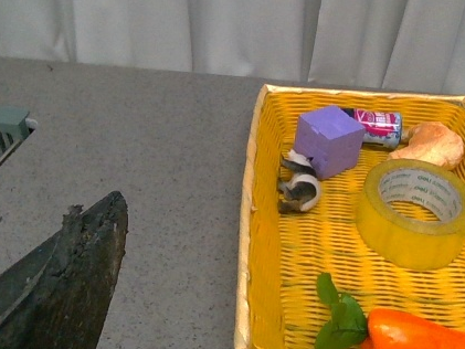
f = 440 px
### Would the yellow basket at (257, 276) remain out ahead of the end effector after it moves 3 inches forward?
Yes

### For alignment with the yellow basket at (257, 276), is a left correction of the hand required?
Yes

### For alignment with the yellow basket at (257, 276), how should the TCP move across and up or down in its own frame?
Left 0.7 inches / down 8.2 inches

